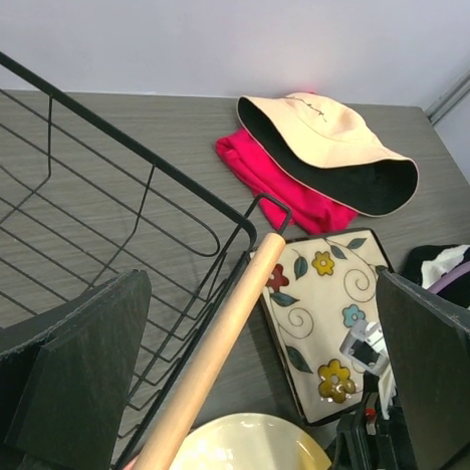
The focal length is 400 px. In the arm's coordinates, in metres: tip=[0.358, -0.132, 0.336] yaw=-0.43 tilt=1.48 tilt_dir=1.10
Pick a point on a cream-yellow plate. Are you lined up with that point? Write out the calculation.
Cream-yellow plate: at (240, 440)
Going straight down, the gripper lands at: (190, 363)
Gap right in the image ≈ 0.096 m
Gap up in the image ≈ -0.022 m
Image right, in the arm's axes = (cos(yaw), sin(yaw)) = (cos(-0.43), sin(-0.43)) = (0.909, -0.417)
Image up, in the arm's axes = (-sin(yaw), cos(yaw)) = (0.417, 0.909)
Move = gap right × image right + gap up × image up = 0.096 × (0.909, -0.417) + (-0.022) × (0.417, 0.909) = (0.078, -0.060) m
Goal = tip + move = (0.358, -0.132) + (0.078, -0.060) = (0.436, -0.192) m
Distance to move = √(0.078² + (-0.060)²) = 0.098 m
Lined up (within 0.02 m)? 0.098 ≥ 0.02, so no
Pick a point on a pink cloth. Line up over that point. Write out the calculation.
Pink cloth: at (317, 214)
Going straight down, the gripper lands at: (190, 363)
Gap right in the image ≈ 0.194 m
Gap up in the image ≈ 0.274 m
Image right, in the arm's axes = (cos(yaw), sin(yaw)) = (cos(-0.43), sin(-0.43)) = (0.909, -0.417)
Image up, in the arm's axes = (-sin(yaw), cos(yaw)) = (0.417, 0.909)
Move = gap right × image right + gap up × image up = 0.194 × (0.909, -0.417) + 0.274 × (0.417, 0.909) = (0.291, 0.168) m
Goal = tip + move = (0.358, -0.132) + (0.291, 0.168) = (0.649, 0.036) m
Distance to move = √(0.291² + 0.168²) = 0.336 m
Lined up already (within 0.02 m)? 0.336 ≥ 0.02, so no
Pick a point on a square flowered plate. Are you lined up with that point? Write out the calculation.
Square flowered plate: at (320, 286)
Going straight down, the gripper lands at: (190, 363)
Gap right in the image ≈ 0.185 m
Gap up in the image ≈ 0.153 m
Image right, in the arm's axes = (cos(yaw), sin(yaw)) = (cos(-0.43), sin(-0.43)) = (0.909, -0.417)
Image up, in the arm's axes = (-sin(yaw), cos(yaw)) = (0.417, 0.909)
Move = gap right × image right + gap up × image up = 0.185 × (0.909, -0.417) + 0.153 × (0.417, 0.909) = (0.232, 0.062) m
Goal = tip + move = (0.358, -0.132) + (0.232, 0.062) = (0.590, -0.070) m
Distance to move = √(0.232² + 0.062²) = 0.240 m
Lined up (within 0.02 m)? 0.240 ≥ 0.02, so no
